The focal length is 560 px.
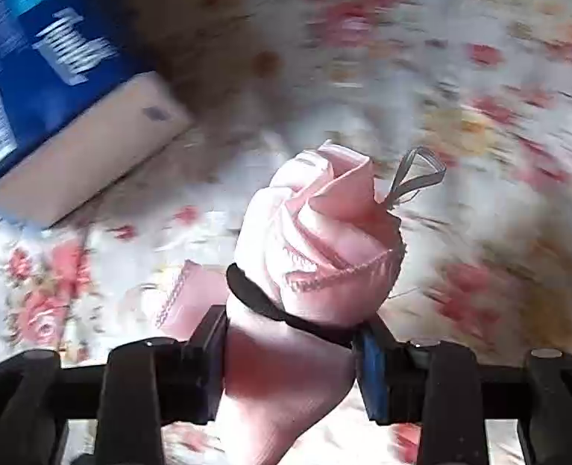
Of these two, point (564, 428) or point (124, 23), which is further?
point (124, 23)

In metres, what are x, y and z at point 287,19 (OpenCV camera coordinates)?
(0.001, -0.104, 0.260)

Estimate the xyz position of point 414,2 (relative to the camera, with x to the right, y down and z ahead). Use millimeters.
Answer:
(62, -111, 249)

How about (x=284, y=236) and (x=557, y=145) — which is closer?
(x=284, y=236)

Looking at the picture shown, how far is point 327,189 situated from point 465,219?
0.101 m

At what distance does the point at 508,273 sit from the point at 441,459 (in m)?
0.148

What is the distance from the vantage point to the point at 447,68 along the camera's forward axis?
234mm

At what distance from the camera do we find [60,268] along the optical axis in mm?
250

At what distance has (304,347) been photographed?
0.119 meters

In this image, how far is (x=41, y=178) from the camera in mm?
220

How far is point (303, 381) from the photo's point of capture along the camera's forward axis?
120 millimetres

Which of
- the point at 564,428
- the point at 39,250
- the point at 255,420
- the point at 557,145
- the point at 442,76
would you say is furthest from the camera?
the point at 39,250

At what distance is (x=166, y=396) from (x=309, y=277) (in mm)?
40

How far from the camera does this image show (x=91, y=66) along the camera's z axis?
0.205 m

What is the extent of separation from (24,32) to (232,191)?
119mm

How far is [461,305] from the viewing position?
198mm

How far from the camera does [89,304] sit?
24.4 cm

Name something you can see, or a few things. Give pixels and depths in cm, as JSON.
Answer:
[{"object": "rolled pink cloth", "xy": [318, 227], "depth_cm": 12.3}]
